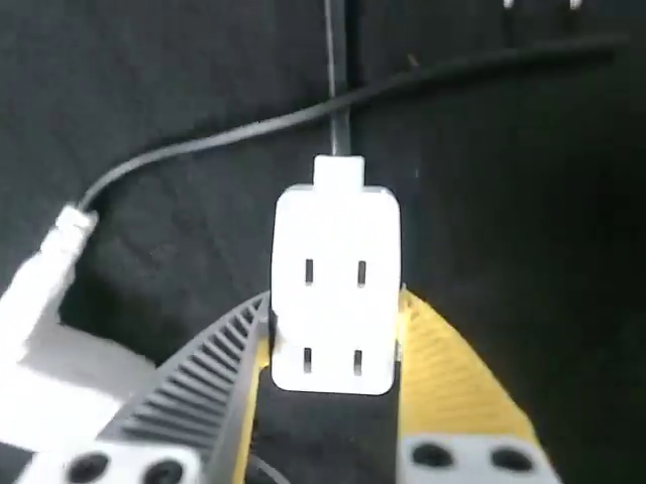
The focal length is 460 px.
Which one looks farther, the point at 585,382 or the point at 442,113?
the point at 585,382

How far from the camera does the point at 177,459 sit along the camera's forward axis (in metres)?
0.071

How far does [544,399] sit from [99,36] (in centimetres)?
17.4

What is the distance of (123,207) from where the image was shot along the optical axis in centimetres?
13.1

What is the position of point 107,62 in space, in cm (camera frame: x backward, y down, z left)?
(-11.6, -4.4, 5.1)

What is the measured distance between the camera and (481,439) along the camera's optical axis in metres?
0.077

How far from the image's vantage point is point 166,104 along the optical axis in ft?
0.395

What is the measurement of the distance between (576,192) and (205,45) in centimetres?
10.7

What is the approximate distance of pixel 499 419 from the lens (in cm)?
8.5

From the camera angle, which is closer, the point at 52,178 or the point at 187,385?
the point at 187,385

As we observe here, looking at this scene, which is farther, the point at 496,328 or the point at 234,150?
the point at 496,328

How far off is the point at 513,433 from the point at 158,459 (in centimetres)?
6.0

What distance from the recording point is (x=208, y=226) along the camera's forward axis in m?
0.133

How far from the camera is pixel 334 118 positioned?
0.396 ft

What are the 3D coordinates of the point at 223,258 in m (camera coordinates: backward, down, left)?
(-0.137, 0.007, 0.026)

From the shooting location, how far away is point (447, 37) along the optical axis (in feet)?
0.368

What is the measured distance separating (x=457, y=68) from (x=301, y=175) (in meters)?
0.048
